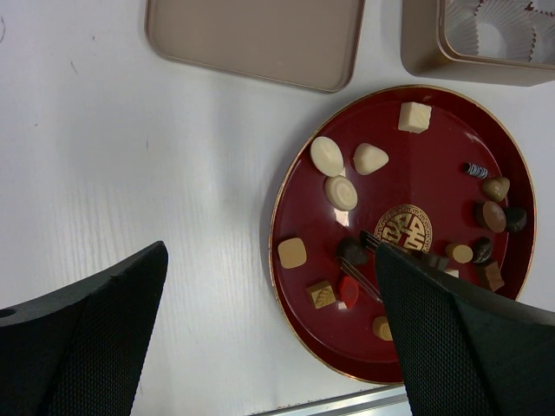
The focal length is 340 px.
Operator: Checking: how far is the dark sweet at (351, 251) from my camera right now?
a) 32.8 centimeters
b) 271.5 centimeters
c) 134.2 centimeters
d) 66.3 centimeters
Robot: a
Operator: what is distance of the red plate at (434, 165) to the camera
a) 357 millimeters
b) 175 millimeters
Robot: a
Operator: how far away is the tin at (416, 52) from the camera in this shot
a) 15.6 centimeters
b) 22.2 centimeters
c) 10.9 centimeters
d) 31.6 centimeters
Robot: d
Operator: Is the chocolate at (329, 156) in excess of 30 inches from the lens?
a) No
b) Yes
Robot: a
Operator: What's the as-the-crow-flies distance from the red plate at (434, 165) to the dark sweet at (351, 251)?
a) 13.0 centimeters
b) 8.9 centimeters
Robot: a
